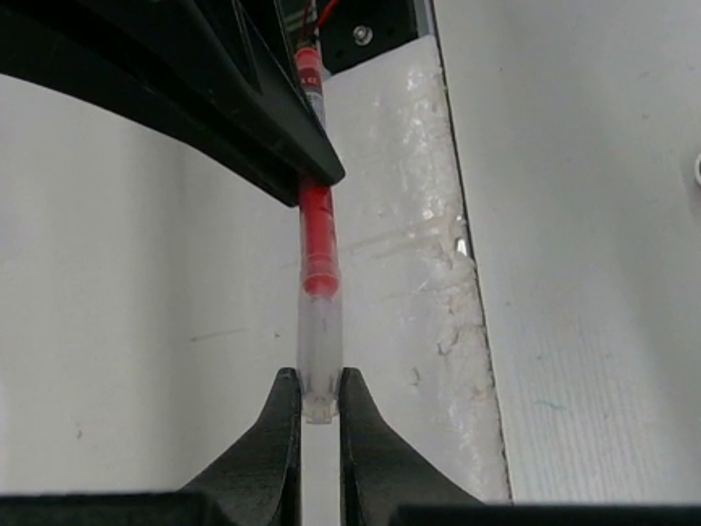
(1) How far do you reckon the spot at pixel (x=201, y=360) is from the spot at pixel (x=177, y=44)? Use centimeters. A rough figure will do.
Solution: 37 centimeters
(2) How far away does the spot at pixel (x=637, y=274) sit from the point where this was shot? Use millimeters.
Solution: 340 millimeters
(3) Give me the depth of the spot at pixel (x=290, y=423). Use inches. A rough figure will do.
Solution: 4 inches
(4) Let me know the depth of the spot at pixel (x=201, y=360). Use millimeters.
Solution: 478 millimeters
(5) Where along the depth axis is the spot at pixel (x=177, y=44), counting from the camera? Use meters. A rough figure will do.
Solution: 0.14 meters
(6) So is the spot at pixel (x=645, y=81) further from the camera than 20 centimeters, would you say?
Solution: Yes
